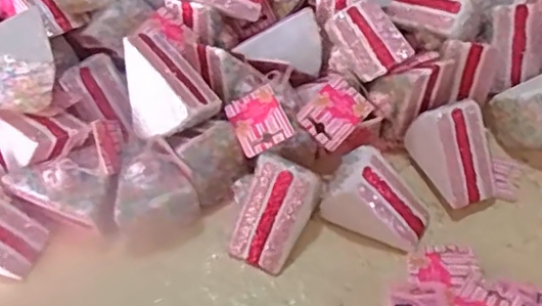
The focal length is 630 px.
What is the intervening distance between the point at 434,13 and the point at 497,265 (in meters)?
0.244

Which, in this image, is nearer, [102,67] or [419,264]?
[419,264]

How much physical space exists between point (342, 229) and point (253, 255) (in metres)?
0.084

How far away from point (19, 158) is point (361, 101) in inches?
12.59

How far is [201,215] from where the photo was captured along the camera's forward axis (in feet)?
1.895

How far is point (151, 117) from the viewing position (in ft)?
1.801

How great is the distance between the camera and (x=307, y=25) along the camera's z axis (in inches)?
23.98

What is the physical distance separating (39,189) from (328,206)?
25.1 centimetres

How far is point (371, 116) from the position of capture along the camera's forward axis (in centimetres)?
58.1

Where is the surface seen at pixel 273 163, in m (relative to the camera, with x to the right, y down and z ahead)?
(0.002, 0.009, 0.526)

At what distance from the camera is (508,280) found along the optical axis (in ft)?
1.697

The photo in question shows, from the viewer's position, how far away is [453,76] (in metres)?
0.576

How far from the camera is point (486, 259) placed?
0.544 m

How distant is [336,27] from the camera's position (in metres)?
0.600

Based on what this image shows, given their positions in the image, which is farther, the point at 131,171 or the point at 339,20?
the point at 339,20

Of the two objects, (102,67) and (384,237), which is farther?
(102,67)

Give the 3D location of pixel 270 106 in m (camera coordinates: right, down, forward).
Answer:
(0.000, -0.041, 0.558)

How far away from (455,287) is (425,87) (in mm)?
177

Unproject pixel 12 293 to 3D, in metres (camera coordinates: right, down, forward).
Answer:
(-0.221, 0.120, 0.544)

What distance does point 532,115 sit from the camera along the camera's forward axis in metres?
0.575

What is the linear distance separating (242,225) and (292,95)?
129 millimetres
